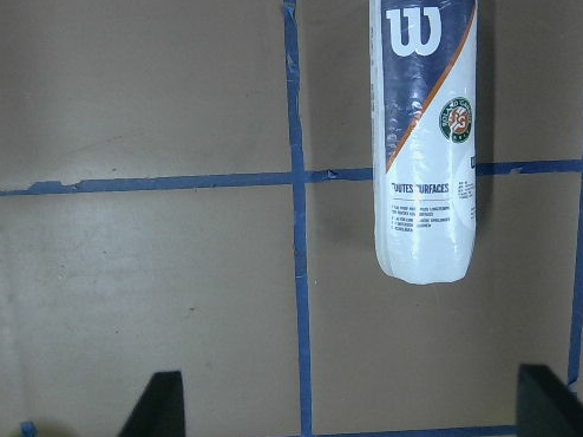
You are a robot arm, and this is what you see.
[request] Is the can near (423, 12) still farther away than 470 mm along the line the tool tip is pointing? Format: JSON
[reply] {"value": false}
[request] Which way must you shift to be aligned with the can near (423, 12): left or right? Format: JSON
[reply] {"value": "right"}
